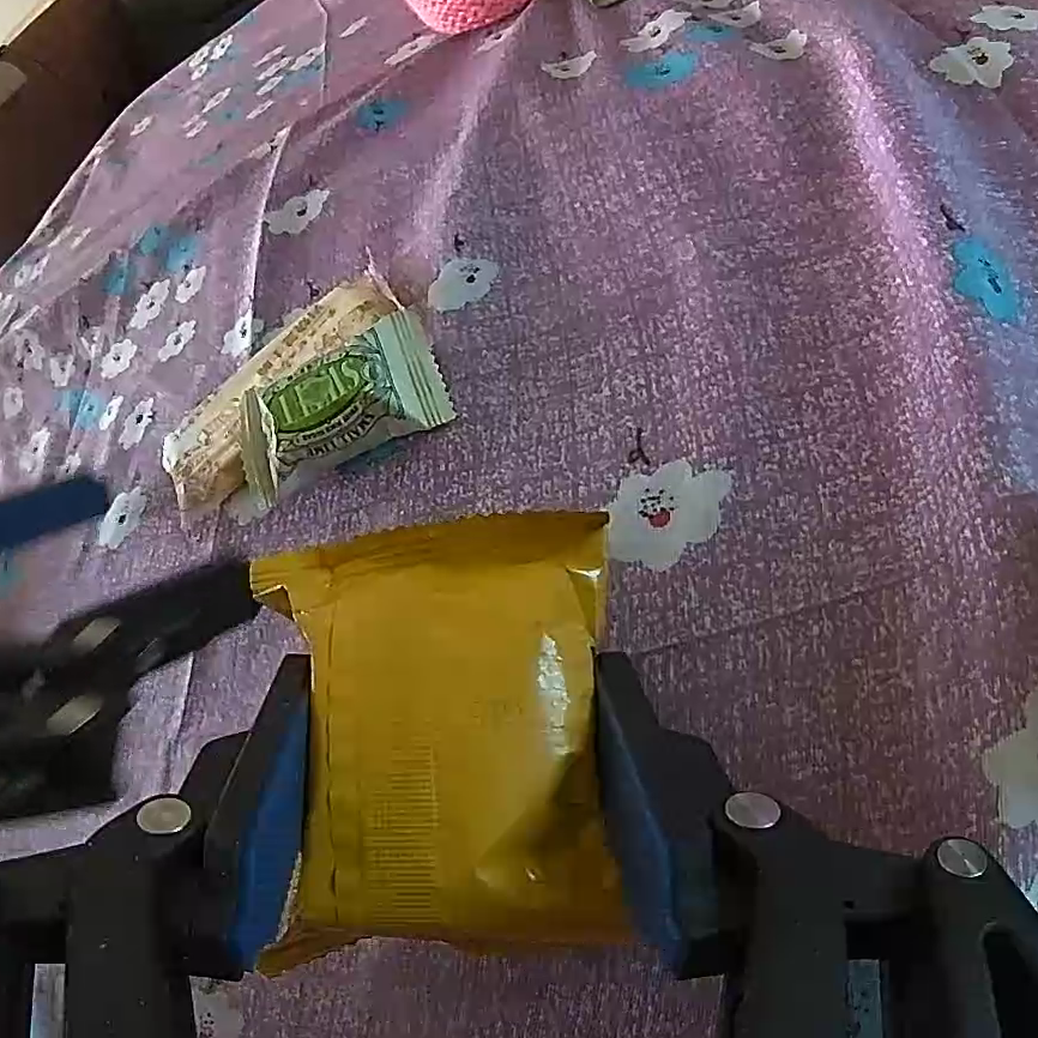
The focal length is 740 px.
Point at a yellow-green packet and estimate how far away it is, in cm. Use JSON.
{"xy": [373, 392], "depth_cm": 17.2}
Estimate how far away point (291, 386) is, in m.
0.181
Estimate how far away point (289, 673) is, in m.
0.110
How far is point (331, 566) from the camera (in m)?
0.125
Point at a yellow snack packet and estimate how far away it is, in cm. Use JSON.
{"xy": [453, 814], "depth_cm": 9.7}
